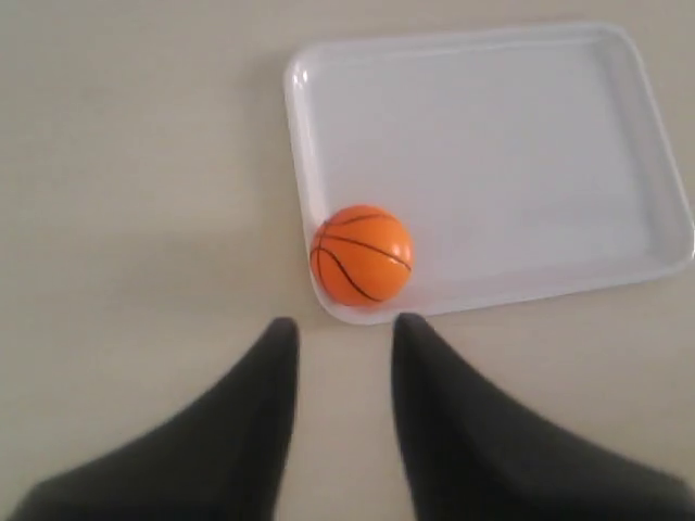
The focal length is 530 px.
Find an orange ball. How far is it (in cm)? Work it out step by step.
Location: (362, 255)
Opposite edges: (312, 247), (411, 265)
Span in pixels = sqrt((411 - 312)^2 + (265 - 247)^2) = 101 px
Real span: about 5.6 cm
Depth = focal length * real span / span in pixels = 530 * 5.6 / 101 = 29.4 cm
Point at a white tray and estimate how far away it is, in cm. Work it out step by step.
Location: (521, 141)
Opposite edges: (299, 191), (666, 136)
Span in pixels = sqrt((666 - 299)^2 + (191 - 136)^2) = 371 px
Real span: about 25.6 cm
Depth = focal length * real span / span in pixels = 530 * 25.6 / 371 = 36.6 cm
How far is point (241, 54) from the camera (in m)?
0.37
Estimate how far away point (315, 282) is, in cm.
32.8
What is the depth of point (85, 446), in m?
0.30
